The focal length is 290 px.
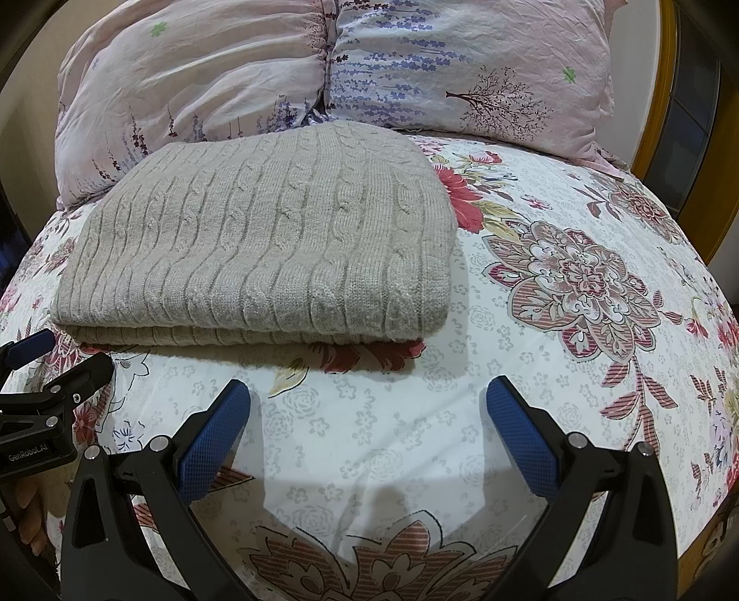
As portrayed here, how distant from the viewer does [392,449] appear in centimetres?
9.4

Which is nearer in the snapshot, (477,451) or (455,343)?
(477,451)

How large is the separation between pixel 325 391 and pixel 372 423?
2.3 cm

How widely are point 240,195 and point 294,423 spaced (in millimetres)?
110

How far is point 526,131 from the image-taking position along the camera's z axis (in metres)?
0.277

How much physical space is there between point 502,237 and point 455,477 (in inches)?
5.98

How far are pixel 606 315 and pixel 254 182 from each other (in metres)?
0.219

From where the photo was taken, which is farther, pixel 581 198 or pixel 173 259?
pixel 581 198

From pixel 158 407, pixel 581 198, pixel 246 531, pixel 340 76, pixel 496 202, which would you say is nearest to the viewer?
pixel 246 531

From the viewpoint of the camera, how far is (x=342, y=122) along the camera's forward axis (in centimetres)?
19.3

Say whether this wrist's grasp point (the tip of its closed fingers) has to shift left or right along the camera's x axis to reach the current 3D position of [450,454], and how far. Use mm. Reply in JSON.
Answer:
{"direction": "right", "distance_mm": 29}

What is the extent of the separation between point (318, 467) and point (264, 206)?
116mm

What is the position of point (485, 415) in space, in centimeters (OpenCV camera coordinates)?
(4.6, 4.6, 10.1)

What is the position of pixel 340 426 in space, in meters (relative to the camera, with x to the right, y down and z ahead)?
(-0.011, 0.047, 0.101)

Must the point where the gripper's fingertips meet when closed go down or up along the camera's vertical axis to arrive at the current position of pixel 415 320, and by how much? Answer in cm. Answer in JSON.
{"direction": "up", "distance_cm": 3.1}

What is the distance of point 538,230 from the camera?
0.605 ft

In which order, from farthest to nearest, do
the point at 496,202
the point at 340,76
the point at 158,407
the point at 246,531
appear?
the point at 340,76 → the point at 496,202 → the point at 158,407 → the point at 246,531

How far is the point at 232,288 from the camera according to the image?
93 millimetres

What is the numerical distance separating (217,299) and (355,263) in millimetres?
51

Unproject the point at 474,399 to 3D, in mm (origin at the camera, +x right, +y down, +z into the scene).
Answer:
(43, 40, 106)

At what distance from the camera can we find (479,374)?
11.3 centimetres

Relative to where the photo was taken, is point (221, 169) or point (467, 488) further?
point (221, 169)

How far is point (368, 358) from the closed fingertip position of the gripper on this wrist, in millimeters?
16

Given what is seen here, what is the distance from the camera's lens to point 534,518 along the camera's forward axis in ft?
0.230

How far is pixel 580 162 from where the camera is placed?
299 mm

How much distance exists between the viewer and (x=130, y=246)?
117mm

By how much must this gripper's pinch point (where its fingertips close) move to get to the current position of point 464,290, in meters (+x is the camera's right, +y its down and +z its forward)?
(0.049, -0.042, 0.014)
